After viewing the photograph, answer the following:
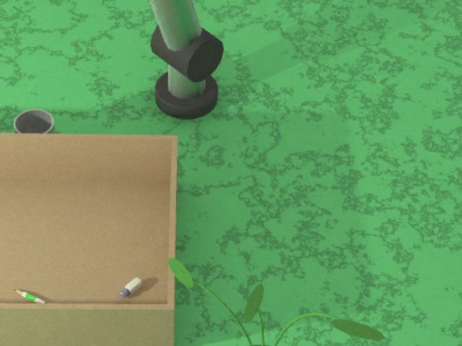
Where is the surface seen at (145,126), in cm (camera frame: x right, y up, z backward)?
(-17.6, 9.6, -210.8)

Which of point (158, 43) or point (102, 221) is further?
point (158, 43)

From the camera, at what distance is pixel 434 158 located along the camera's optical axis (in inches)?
81.82

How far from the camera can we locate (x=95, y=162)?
1.956m

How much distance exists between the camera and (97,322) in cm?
166.9

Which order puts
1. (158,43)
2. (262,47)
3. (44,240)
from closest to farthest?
1. (44,240)
2. (158,43)
3. (262,47)

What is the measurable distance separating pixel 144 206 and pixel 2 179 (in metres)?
0.283

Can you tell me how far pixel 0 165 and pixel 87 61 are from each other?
0.387 m

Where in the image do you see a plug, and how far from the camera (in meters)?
(131, 287), 1.801 meters

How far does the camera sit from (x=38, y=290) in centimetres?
180.7

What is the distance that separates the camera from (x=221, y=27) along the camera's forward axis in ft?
7.685

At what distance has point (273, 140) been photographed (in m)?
2.094

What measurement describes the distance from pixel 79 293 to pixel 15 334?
15.7 centimetres

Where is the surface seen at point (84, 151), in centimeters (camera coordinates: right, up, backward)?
(-27.7, 4.0, -193.4)

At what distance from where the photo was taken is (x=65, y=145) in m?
1.922

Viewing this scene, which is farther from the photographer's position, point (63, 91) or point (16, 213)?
point (63, 91)

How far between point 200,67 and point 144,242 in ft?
1.259

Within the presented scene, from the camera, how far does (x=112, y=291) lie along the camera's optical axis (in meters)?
1.812
